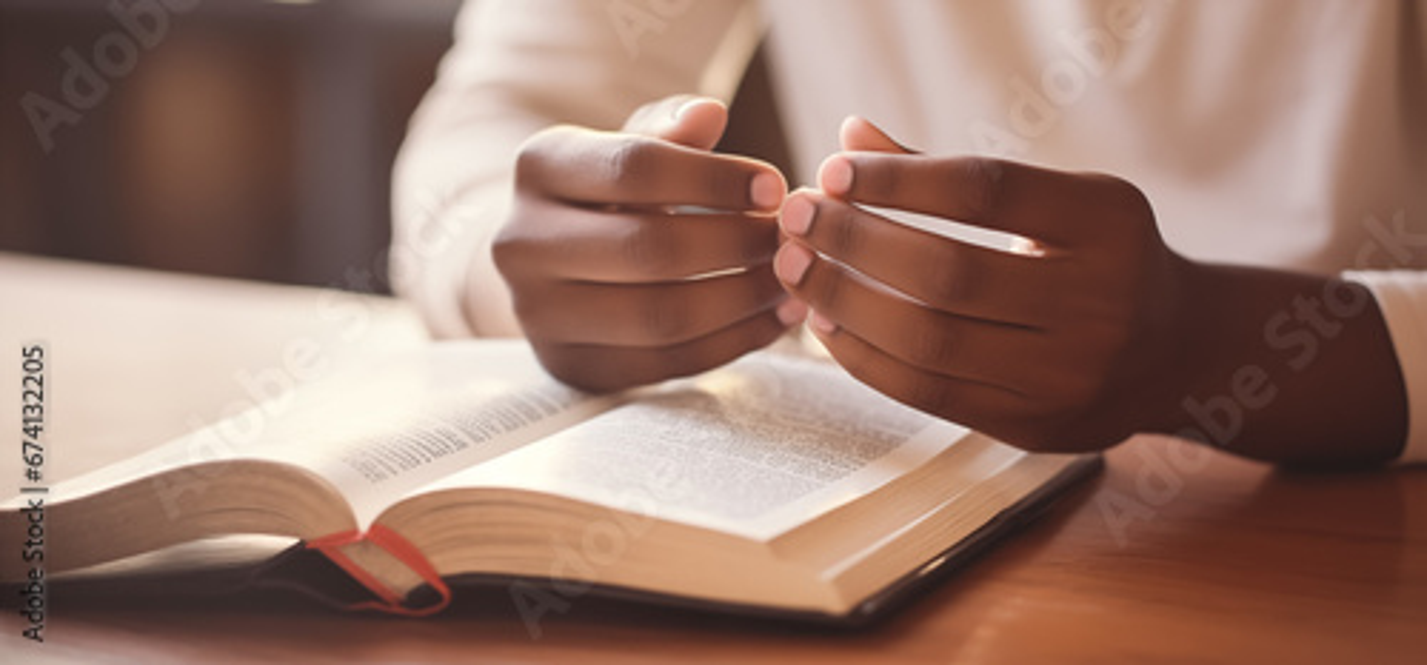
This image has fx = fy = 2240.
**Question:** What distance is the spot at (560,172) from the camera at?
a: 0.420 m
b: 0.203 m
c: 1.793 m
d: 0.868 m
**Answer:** d

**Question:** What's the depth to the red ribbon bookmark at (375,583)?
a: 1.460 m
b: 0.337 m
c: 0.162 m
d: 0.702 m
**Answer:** d

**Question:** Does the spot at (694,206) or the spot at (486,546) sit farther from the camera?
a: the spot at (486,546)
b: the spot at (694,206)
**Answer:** b

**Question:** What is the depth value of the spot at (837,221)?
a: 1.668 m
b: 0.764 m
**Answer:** b

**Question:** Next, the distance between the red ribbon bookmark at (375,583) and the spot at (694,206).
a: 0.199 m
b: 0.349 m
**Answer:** a

